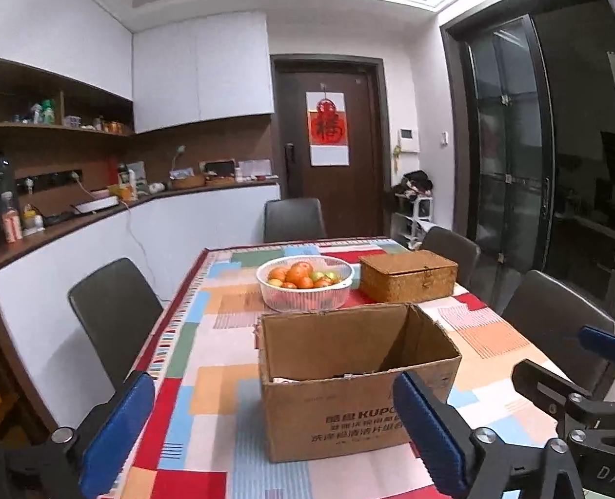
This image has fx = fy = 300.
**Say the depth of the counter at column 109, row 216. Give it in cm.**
It's about 127 cm away.

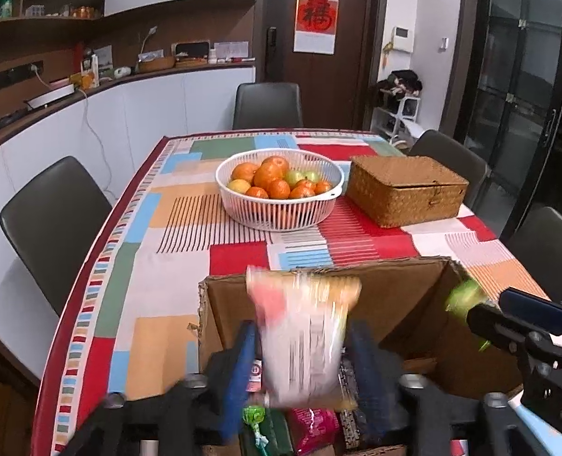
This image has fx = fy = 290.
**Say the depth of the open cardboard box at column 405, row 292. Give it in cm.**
It's about 26 cm away.

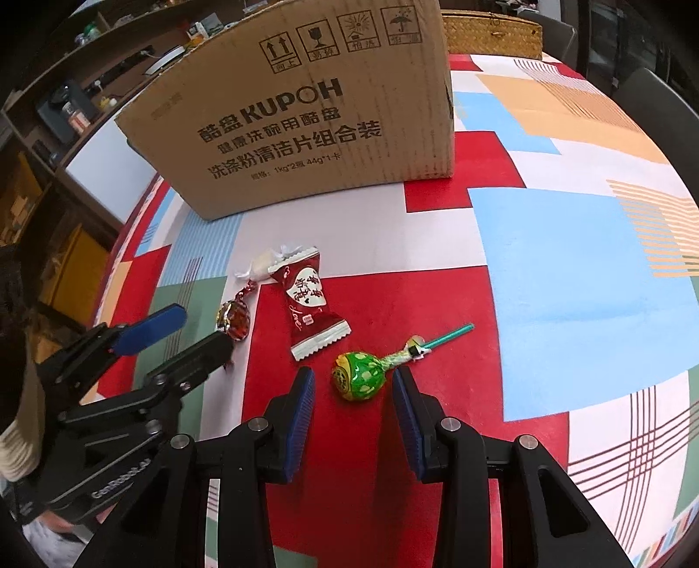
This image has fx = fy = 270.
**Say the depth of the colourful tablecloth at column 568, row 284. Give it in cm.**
It's about 13 cm away.

